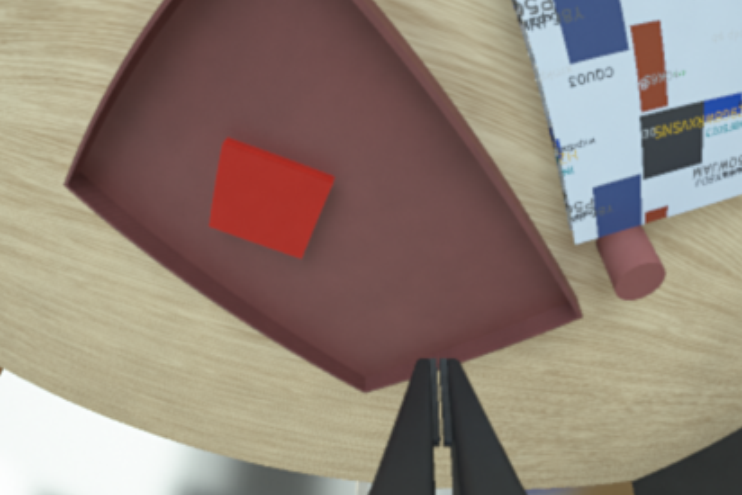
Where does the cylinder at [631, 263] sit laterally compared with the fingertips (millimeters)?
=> For the cylinder at [631, 263]: 106 millimeters to the right.
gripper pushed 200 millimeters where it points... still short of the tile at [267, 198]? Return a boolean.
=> false
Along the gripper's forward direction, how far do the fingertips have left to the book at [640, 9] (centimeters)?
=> The book at [640, 9] is 6.1 centimeters ahead.
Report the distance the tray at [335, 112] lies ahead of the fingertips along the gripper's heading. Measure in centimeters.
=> 8.4 centimeters.
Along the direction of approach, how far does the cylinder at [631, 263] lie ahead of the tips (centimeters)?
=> About 6.8 centimeters along the axis.
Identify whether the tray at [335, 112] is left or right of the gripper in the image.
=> Left for the tray at [335, 112].
